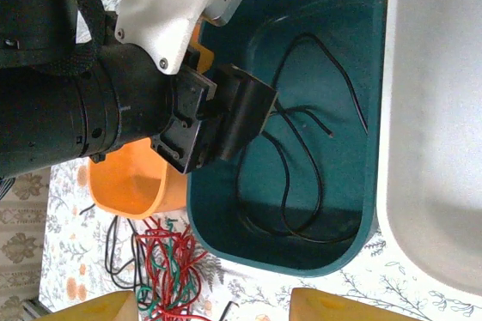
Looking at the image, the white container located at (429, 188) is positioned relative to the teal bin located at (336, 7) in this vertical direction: down.
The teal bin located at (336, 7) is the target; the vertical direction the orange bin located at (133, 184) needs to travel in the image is up.
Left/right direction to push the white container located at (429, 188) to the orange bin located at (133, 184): left.
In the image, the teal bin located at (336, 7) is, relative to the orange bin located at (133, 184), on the right.
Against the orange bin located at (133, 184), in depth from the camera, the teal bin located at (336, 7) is closer.
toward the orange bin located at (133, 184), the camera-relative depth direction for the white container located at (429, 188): farther
